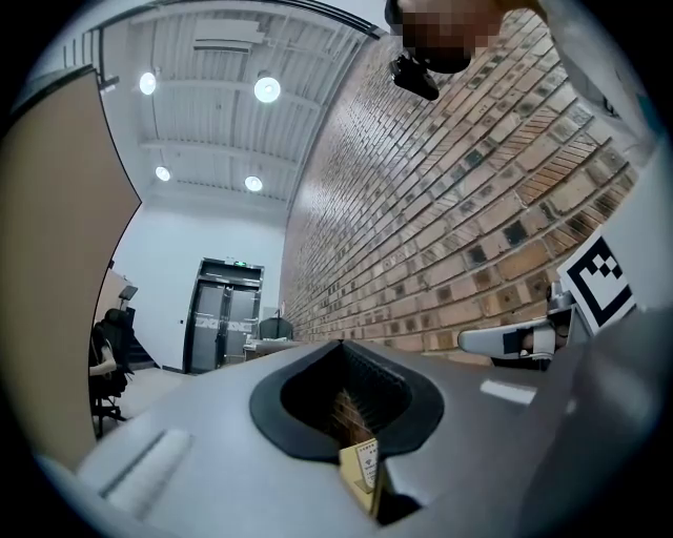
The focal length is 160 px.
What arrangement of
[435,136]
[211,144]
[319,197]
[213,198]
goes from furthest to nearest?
[213,198], [211,144], [319,197], [435,136]

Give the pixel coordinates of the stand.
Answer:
(366,467)

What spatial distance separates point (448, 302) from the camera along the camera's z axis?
1.222 feet

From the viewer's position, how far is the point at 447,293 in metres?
0.379

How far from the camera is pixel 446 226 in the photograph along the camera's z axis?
406mm

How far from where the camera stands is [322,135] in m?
2.602

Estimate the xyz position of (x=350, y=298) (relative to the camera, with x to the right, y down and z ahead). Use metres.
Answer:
(0.072, 0.176, 0.839)

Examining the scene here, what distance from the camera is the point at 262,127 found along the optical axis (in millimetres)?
3228

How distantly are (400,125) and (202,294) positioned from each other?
5.157m

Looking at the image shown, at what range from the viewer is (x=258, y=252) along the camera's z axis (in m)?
4.619

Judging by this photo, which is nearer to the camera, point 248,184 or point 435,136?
point 435,136

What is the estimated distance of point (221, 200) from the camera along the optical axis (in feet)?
14.986

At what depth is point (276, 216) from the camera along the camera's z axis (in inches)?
211.32

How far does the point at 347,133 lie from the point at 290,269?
237.2 cm

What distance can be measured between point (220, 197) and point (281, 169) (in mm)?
2414

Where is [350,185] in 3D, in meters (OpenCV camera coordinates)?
(0.095, -0.572, 1.045)

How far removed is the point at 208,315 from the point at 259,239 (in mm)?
2729

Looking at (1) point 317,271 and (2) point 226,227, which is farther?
(2) point 226,227
